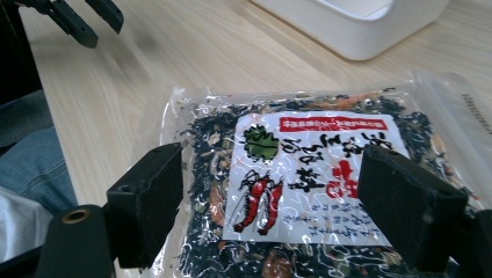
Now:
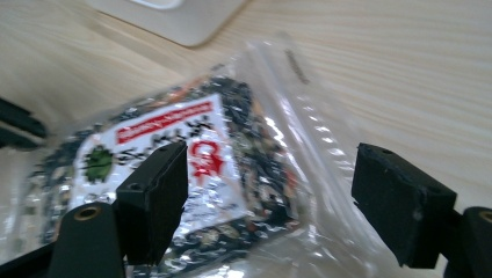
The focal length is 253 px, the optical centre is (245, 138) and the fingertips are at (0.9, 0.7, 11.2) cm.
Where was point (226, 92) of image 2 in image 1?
[402, 117]
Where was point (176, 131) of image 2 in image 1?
[351, 138]
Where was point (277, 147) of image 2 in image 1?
[464, 191]
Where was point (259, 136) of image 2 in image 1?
[443, 172]
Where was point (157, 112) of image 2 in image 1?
[325, 113]
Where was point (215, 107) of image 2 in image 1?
[391, 127]
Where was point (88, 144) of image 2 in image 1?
[248, 121]
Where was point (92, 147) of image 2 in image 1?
[252, 126]
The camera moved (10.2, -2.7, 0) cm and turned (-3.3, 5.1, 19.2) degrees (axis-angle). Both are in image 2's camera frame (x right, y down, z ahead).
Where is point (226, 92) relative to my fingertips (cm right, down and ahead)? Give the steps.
Same point in image 1: (402, 117)
Lens distortion: small
With the camera's turn undone = (402, 117) rotated by (3.3, -5.1, -19.2) degrees = (357, 59)
Shift in x = 357 - 226 = 131 px
Pixels from centre = 357 - 245 = 112 px
Depth = (focal length · move right - pixels from centre · move ahead) / shift = (253 · 10.2 - 112 · 0) / 131 = (2580.6 - 0) / 131 = 2580.6 / 131 = 19.7 cm
Right of the camera = (x - centre x) · depth / focal length = (226 - 245) · 19.7 / 253 = -1.5 cm
Down from the camera = (y - centre y) · depth / focal length = (92 - 138) · 19.7 / 253 = -3.6 cm
From the fingertips = (right, down, depth) - fingertips = (-1.5, -3.6, 19.7) - (0.9, 0.7, 11.2) = (-2.4, -4.3, 8.5) cm
Between the fingers? no
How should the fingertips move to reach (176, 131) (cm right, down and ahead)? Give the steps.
Same point in image 1: (351, 138)
Lens distortion: small
With the camera's turn undone = (351, 138) rotated by (3.3, -5.1, -19.2) degrees = (318, 94)
Shift in x = 318 - 176 = 142 px
Pixels from centre = 318 - 245 = 73 px
Depth = (focal length · move right - pixels from centre · move ahead) / shift = (253 · 10.2 - 73 · 0) / 142 = (2580.6 - 0) / 142 = 2580.6 / 142 = 18.2 cm
Right of the camera = (x - centre x) · depth / focal length = (176 - 245) · 18.2 / 253 = -5.0 cm
Down from the camera = (y - centre y) · depth / focal length = (131 - 138) · 18.2 / 253 = -0.5 cm
From the fingertips = (right, down, depth) - fingertips = (-5.0, -0.5, 18.2) - (0.9, 0.7, 11.2) = (-5.9, -1.2, 7.0) cm
Between the fingers? no
